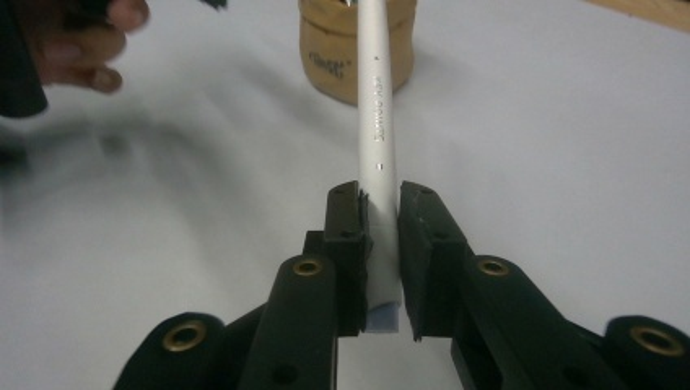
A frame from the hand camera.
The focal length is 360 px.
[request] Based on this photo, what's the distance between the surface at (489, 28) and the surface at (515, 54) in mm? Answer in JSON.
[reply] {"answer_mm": 44}
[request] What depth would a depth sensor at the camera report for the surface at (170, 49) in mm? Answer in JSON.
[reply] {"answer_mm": 343}
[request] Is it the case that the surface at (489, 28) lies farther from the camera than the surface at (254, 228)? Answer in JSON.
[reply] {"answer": true}
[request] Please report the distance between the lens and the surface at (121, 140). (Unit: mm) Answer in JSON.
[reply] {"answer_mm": 267}
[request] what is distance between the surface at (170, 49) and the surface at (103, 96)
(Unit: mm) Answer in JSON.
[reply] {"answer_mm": 79}
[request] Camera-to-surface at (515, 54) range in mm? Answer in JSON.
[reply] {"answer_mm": 286}
